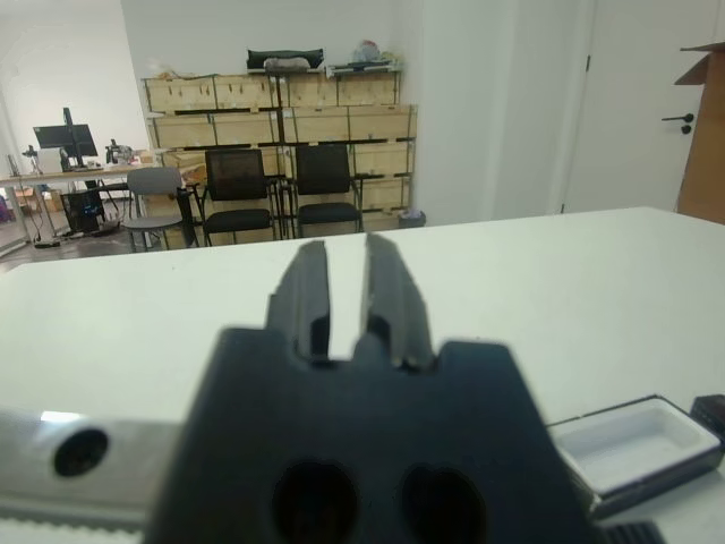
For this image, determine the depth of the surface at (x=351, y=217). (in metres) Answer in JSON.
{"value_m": 2.38}
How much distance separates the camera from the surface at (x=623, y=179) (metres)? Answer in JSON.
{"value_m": 2.00}
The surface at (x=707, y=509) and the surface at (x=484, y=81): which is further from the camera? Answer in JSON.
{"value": "surface at (x=484, y=81)"}
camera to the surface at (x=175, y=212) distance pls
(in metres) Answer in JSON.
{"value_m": 2.45}
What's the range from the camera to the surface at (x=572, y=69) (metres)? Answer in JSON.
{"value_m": 2.15}
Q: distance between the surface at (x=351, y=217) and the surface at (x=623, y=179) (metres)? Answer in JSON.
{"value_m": 1.69}
